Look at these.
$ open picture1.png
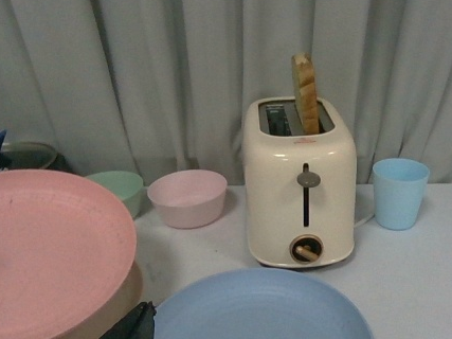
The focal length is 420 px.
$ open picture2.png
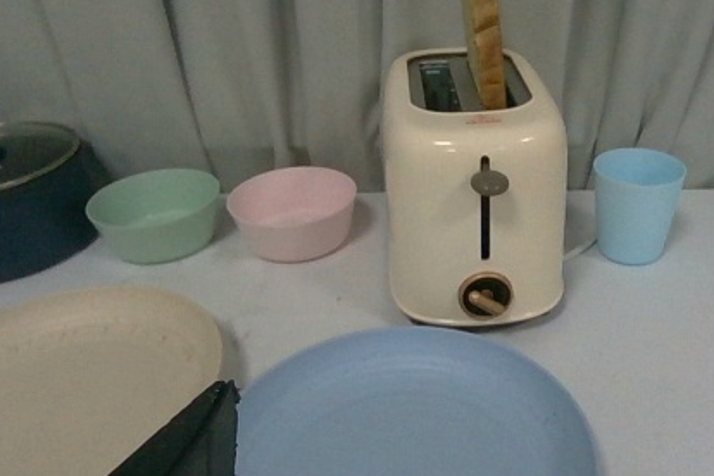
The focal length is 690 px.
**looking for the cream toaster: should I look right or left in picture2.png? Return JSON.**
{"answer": "right"}

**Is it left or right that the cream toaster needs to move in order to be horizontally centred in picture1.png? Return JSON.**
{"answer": "left"}

